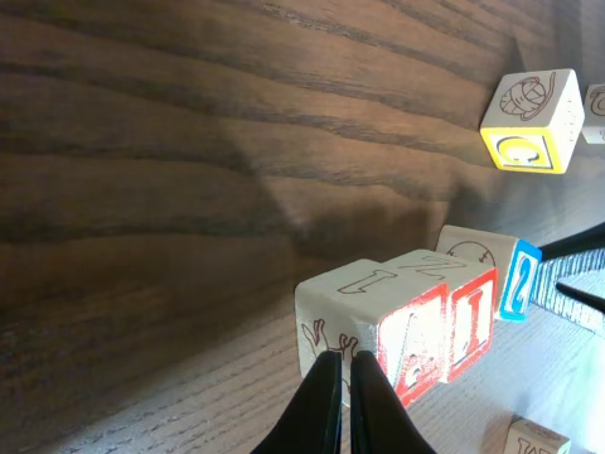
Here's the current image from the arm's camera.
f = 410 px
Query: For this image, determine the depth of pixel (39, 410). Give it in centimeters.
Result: approx. 7.9 cm
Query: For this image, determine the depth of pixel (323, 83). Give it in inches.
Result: approx. 4.3 in
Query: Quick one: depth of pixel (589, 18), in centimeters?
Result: approx. 23.4 cm
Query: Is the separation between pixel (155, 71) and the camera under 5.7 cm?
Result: no
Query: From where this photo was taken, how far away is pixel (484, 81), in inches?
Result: approx. 6.4 in
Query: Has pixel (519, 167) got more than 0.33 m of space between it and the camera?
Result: no
